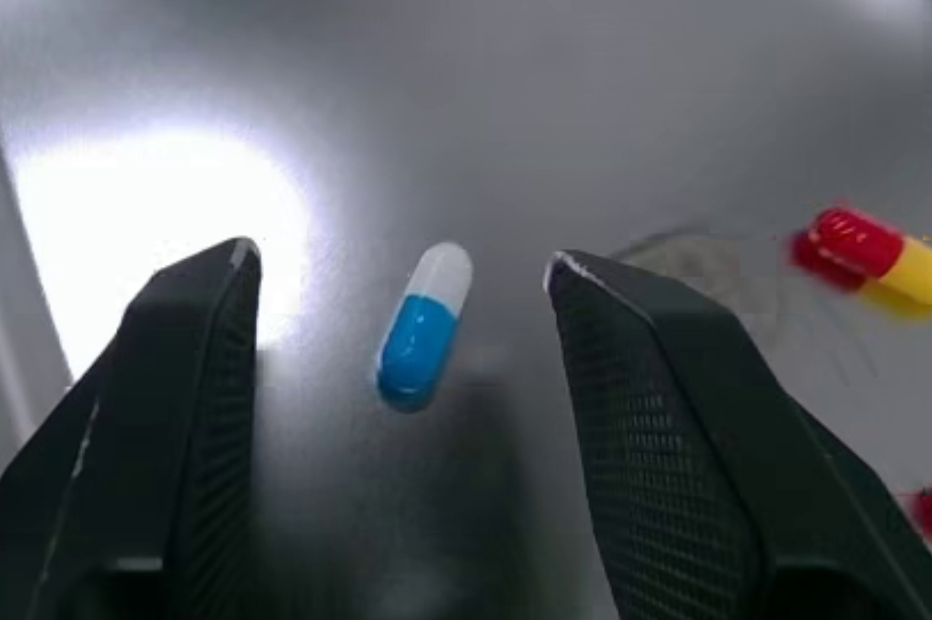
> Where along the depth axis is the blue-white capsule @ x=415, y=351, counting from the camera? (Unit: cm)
That's 11.6 centimeters.
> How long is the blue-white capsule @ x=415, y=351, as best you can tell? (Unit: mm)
About 24 millimeters.
